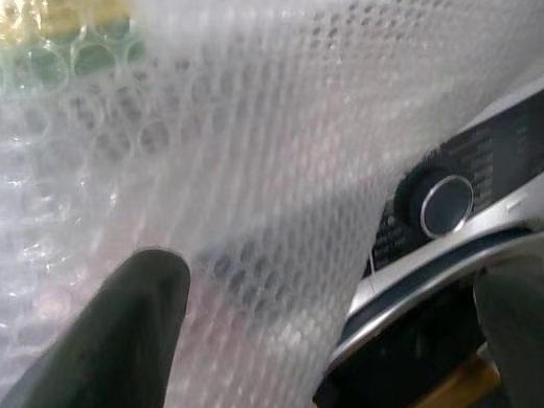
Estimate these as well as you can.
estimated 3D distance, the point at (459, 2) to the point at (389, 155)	8 centimetres
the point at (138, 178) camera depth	11 centimetres
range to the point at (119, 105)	10 centimetres
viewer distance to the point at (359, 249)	23 centimetres
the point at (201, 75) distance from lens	13 centimetres
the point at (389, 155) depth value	24 centimetres
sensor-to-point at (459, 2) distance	19 centimetres
